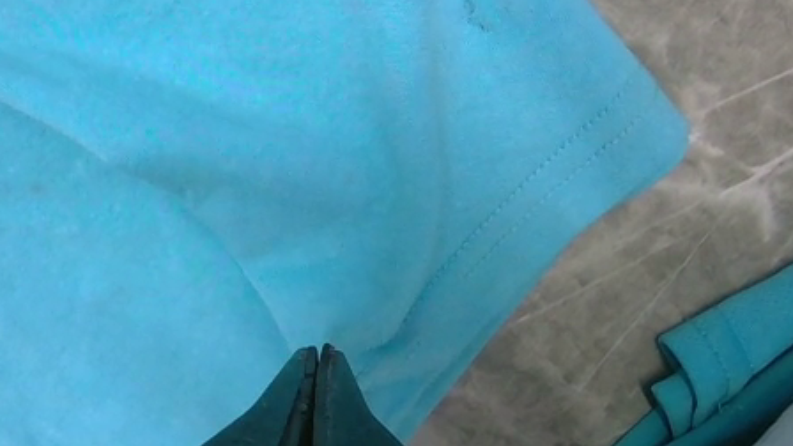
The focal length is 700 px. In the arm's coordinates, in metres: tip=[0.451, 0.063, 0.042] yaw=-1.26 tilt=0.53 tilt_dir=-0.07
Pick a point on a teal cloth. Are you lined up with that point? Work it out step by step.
Teal cloth: at (751, 353)
Going straight down, the gripper lands at: (303, 325)
Gap right in the picture ≈ 0.122 m
Gap up in the picture ≈ -0.017 m
Picture right, in the arm's axes = (cos(yaw), sin(yaw)) = (cos(-1.26), sin(-1.26)) = (0.306, -0.952)
Picture up, in the arm's axes = (-sin(yaw), cos(yaw)) = (0.952, 0.306)
Move = gap right · picture right + gap up · picture up = 0.122 · (0.306, -0.952) + (-0.017) · (0.952, 0.306) = (0.021, -0.121) m
New position = tip + move = (0.451, 0.063) + (0.021, -0.121) = (0.472, -0.058) m
Length of the move = √(0.021² + (-0.121)²) = 0.123 m
Lined up (within 0.02 m)? 0.123 ≥ 0.02, so no
